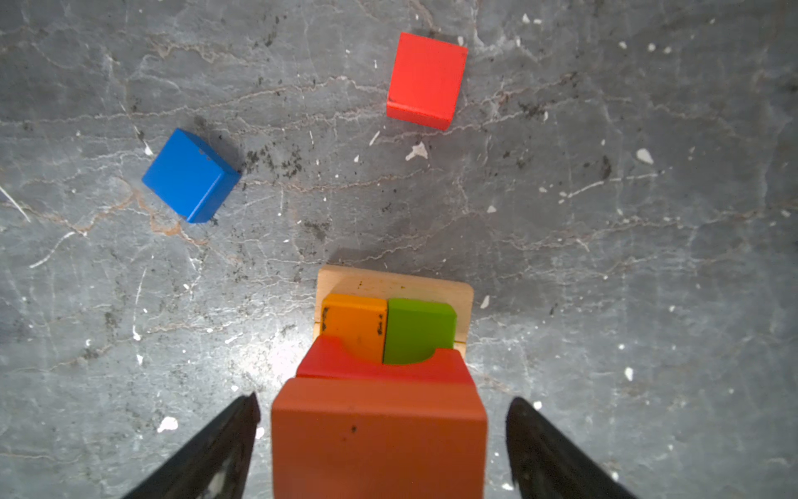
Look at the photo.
<question>If the robot turns its camera a little to the right, does the blue cube at x=192, y=179 move toward the middle of the view?
1. no
2. yes</question>
<answer>1</answer>
<question>Which direction in the picture, left or right, would the blue cube at x=192, y=179 travel if it were pushed directly away from the gripper?
1. left
2. right</question>
<answer>1</answer>
<question>Scanning this photo from top to bottom, which do you reach first, the green block at x=422, y=323 or the red cube at x=430, y=61?
1. the red cube
2. the green block</question>
<answer>1</answer>
